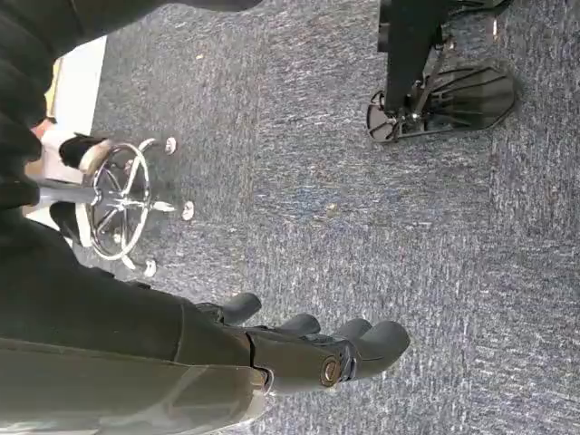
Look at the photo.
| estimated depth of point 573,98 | 53.9cm |
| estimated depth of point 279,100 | 91.0cm |
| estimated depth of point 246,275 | 89.3cm |
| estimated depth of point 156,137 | 121.4cm |
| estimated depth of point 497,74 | 60.4cm |
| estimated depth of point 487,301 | 57.1cm |
